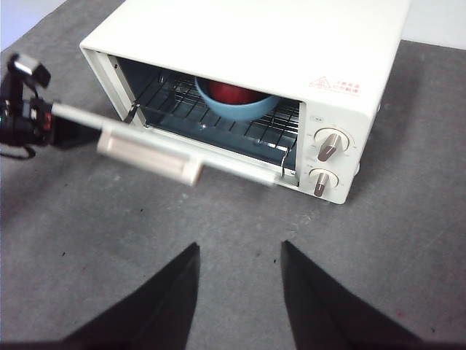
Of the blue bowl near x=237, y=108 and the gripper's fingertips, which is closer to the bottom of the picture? The gripper's fingertips.
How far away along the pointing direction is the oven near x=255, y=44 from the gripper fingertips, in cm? 29.9
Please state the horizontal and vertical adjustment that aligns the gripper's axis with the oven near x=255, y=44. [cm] right by 1.8, up by 7.4
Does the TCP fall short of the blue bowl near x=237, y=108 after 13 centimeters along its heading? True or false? True.
